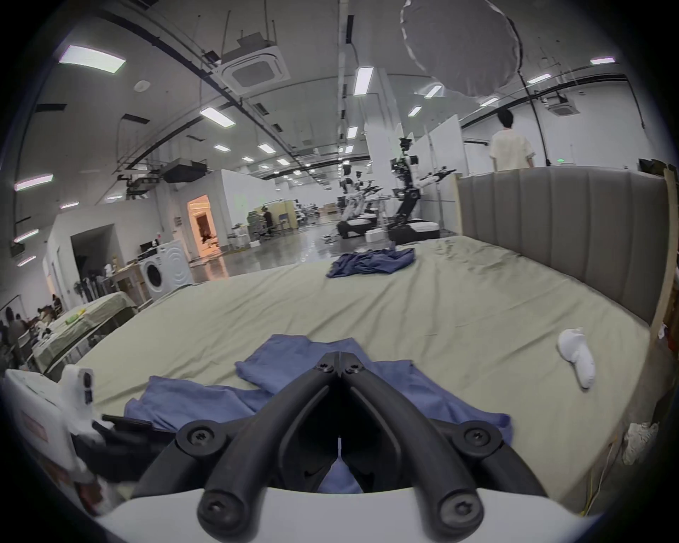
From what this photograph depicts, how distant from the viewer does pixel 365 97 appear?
474.5 cm

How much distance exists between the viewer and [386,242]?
327.4 cm

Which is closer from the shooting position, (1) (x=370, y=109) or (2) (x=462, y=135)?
(2) (x=462, y=135)

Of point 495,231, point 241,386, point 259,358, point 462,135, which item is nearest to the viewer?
point 241,386

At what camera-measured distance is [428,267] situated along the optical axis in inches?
27.68

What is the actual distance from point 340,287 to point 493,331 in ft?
1.565

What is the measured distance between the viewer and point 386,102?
474.8cm

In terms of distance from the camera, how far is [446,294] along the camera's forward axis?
19.41 inches

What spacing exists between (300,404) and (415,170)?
8.823 ft

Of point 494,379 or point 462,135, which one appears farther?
point 462,135

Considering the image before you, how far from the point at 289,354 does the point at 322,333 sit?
0.095 metres

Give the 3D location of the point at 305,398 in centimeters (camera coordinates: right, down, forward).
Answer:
(-1.3, 4.9, 6.8)

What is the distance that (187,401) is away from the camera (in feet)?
0.818

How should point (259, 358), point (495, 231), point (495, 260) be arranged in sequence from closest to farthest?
point (259, 358), point (495, 260), point (495, 231)

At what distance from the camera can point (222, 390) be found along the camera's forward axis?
0.939 ft

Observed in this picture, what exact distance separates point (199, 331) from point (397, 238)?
2.412 meters

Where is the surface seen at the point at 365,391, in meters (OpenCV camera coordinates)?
(0.011, 0.049, 0.073)

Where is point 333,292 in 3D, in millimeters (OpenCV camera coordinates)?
(-18, 66, 650)

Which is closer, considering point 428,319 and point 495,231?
point 428,319

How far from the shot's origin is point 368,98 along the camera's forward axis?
4758 mm

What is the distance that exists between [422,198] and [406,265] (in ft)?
12.111

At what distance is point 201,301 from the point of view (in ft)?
2.563

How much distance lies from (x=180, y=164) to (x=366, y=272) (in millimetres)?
7146
